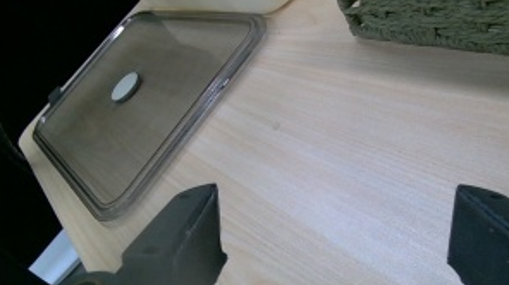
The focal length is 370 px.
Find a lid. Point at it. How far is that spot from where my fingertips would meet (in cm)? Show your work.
Where the fingertips would meet: at (331, 205), depth ~ 11.2 cm
Lid: at (126, 112), depth ~ 34.8 cm
Forward = object depth - fingertip depth = 34.8 - 11.2 = 23.6 cm
Right of the fingertips ~ -17.3 cm
Down from the fingertips ~ -7.3 cm
Total distance = sqrt(forward**2 + right**2 + down**2) = sqrt(23.6**2 + (-17.3)**2 + (-7.3)**2) = 30.2 cm
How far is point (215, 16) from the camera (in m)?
0.36
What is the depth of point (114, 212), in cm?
26.6
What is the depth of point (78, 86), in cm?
45.9
